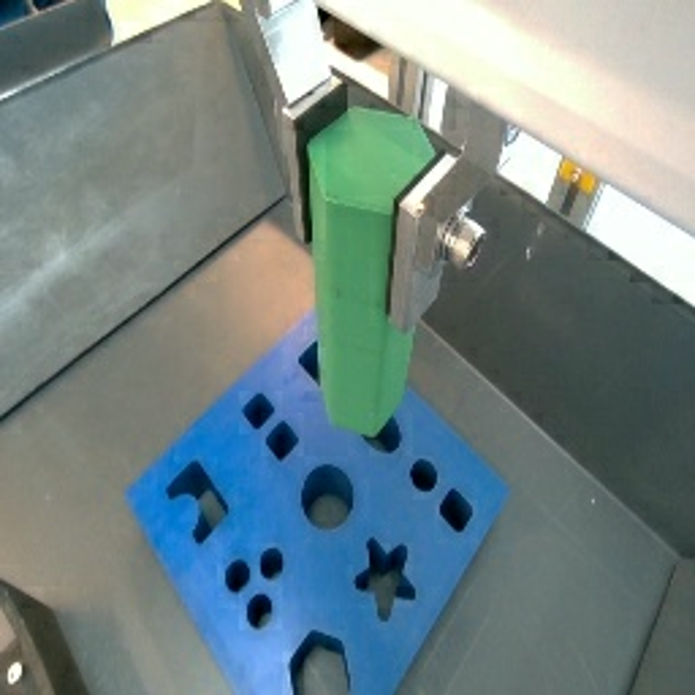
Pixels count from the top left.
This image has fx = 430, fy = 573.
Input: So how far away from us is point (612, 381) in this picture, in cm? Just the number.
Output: 36.1
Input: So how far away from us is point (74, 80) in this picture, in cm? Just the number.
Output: 46.0
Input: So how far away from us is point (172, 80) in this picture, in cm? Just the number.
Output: 51.1
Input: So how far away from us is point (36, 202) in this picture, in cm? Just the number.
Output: 44.8
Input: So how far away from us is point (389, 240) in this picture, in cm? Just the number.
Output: 12.2
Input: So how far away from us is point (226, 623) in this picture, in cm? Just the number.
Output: 30.5
